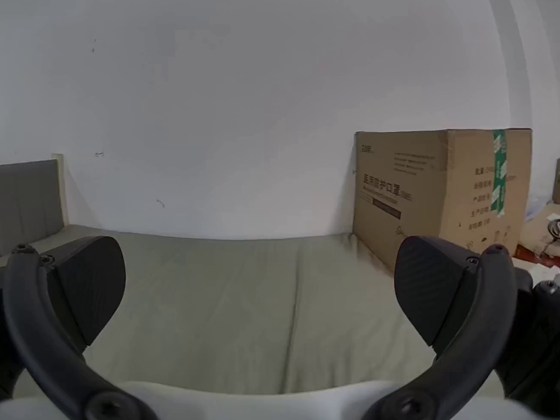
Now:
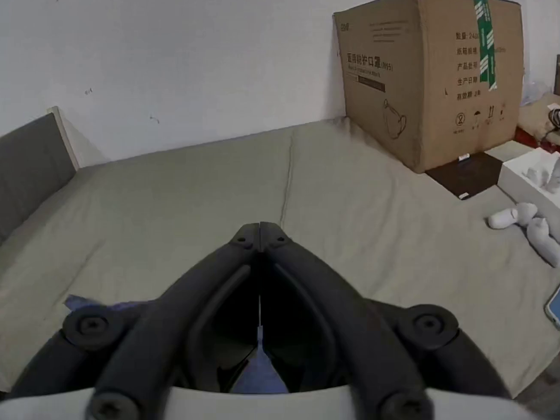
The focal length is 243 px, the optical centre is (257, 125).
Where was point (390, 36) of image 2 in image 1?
[413, 169]
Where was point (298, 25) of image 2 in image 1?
[320, 140]
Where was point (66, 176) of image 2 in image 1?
[53, 228]
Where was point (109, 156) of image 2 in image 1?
[102, 223]
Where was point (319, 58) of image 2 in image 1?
[335, 174]
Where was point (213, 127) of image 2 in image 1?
[218, 225]
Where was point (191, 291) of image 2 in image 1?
on the gripper
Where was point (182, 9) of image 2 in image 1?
[212, 101]
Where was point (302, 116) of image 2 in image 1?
[309, 229]
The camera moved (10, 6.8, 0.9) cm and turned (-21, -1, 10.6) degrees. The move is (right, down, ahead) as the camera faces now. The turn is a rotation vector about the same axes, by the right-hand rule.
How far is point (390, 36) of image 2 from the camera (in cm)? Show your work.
Same point in image 1: (413, 169)
Lens distortion: too large to triangulate
Depth ≈ 62.1 cm
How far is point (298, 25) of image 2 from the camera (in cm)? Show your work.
Same point in image 1: (320, 140)
Lens distortion: too large to triangulate
Depth ≈ 103.7 cm
